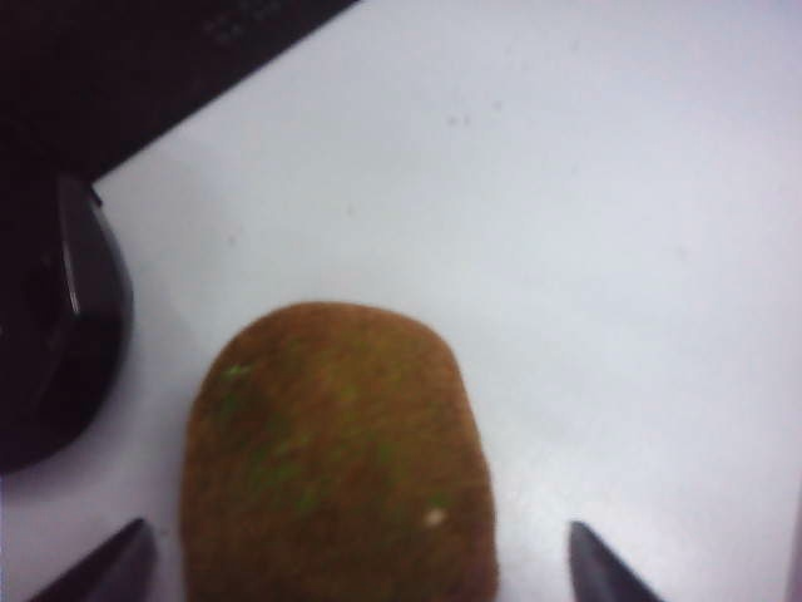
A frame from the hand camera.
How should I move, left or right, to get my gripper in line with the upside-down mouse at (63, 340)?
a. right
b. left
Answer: b. left
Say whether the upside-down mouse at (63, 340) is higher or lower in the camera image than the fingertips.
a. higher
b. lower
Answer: a. higher
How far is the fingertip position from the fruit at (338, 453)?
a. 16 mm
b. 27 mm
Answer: a. 16 mm
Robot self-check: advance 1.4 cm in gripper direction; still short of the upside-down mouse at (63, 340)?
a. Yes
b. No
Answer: a. Yes
